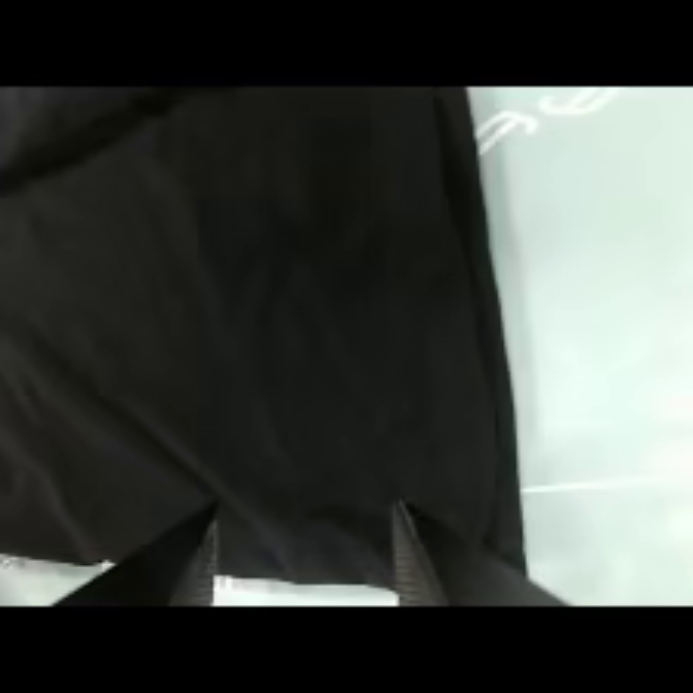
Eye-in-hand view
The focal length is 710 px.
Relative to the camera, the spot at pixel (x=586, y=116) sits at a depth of 0.204 metres.
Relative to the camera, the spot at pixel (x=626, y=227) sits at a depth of 0.206 metres.
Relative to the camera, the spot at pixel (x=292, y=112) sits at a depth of 0.259 metres.
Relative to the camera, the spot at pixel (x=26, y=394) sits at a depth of 0.400 metres.
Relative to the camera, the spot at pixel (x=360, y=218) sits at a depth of 0.255 metres.
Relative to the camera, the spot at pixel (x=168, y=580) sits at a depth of 0.142 metres.
